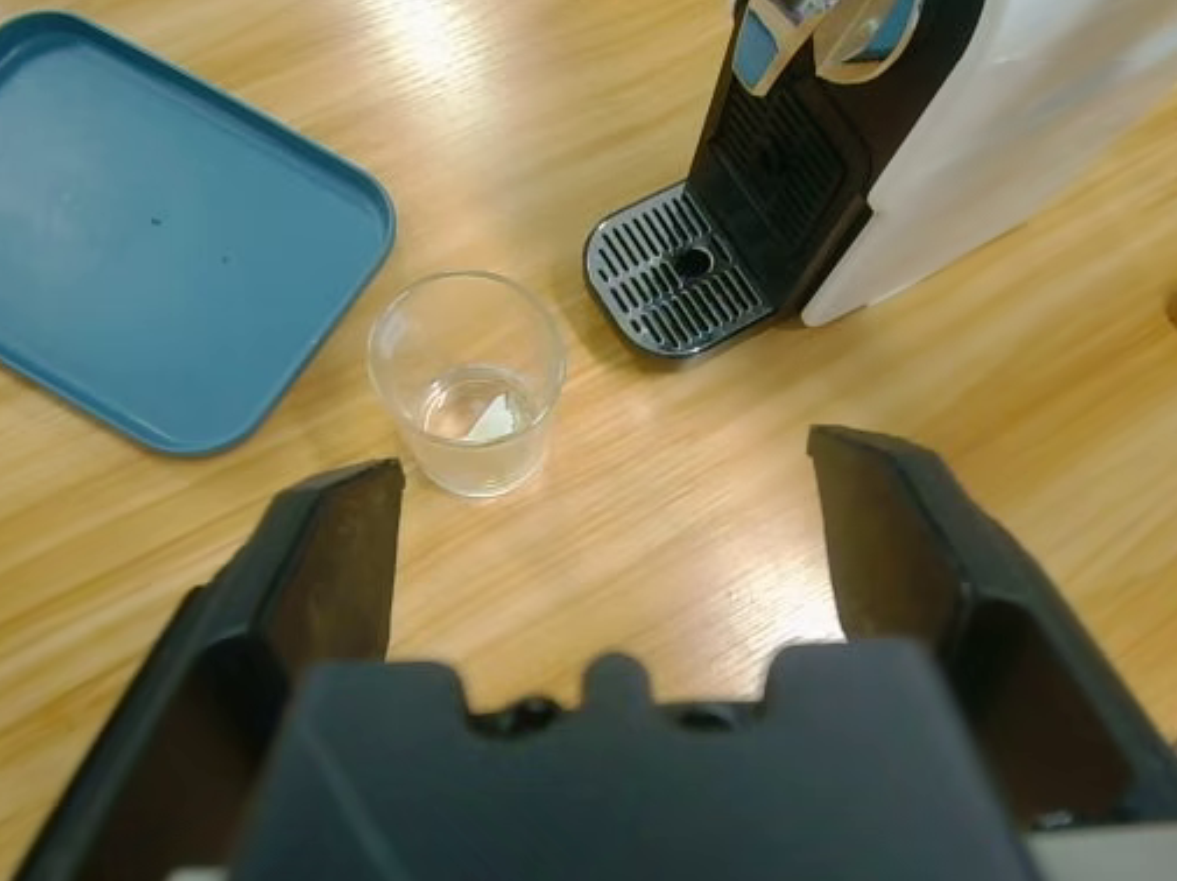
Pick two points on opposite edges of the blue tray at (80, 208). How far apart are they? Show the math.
Real size ≈ 17.3 cm
Edge pixels: (24, 372), (193, 77)
Size in the image = √((193 − 24)² + (372 − 77)²) = 340 px
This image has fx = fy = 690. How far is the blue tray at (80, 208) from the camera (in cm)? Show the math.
Distance = focal length × real size ÷ size in the image = 690 × 17.3 ÷ 340 = 35.1 cm
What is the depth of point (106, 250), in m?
0.33
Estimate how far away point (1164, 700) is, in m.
0.34
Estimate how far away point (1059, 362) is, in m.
0.38
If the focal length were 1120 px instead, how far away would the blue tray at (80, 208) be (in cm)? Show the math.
Distance = focal length × real size ÷ size in the image = 1120 × 17.3 ÷ 340 = 57.0 cm
